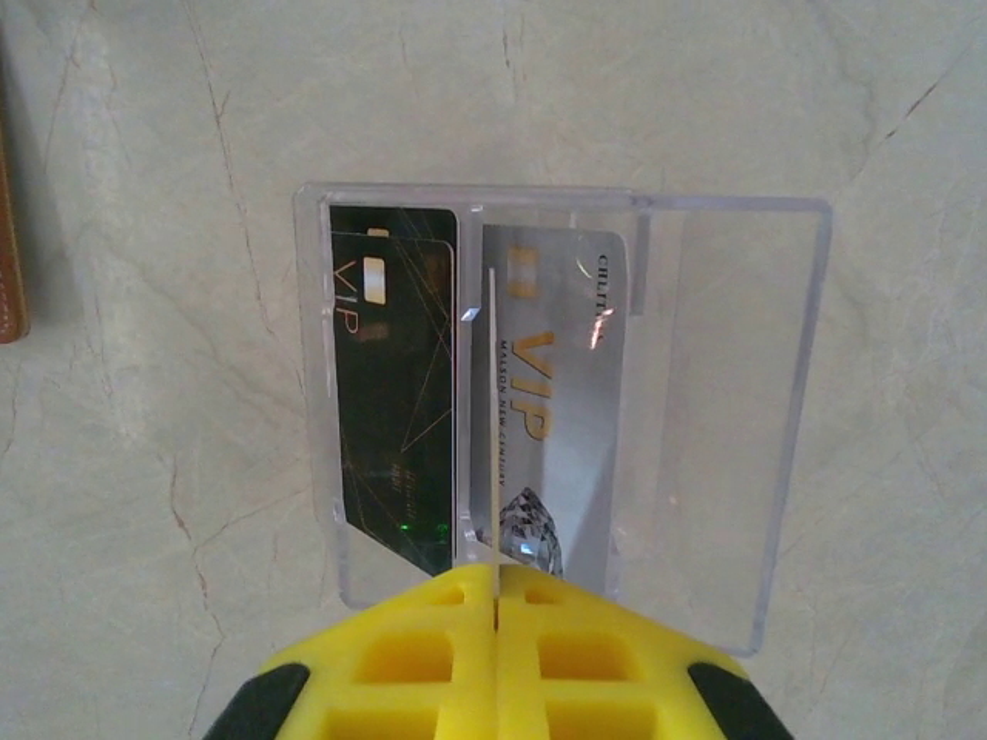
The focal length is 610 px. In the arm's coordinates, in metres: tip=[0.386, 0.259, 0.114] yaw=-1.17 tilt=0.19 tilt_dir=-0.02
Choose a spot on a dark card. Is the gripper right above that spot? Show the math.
Dark card: pixel (394, 386)
Spot straight below the gripper: (476, 461)
Offset right in the image ≈ -0.018 m
Offset up in the image ≈ 0.015 m
Image right, in the arm's axes = (cos(yaw), sin(yaw)) = (cos(-1.17), sin(-1.17)) = (0.390, -0.921)
Image up, in the arm's axes = (-sin(yaw), cos(yaw)) = (0.921, 0.390)
Move = offset right × image right + offset up × image up = -0.018 × (0.390, -0.921) + 0.015 × (0.921, 0.390) = (0.007, 0.022) m
Goal = tip + move = (0.386, 0.259) + (0.007, 0.022) = (0.393, 0.281) m
Distance to move = √(0.007² + 0.022²) = 0.023 m
Lined up (within 0.02 m)? 0.023 ≥ 0.02, so no
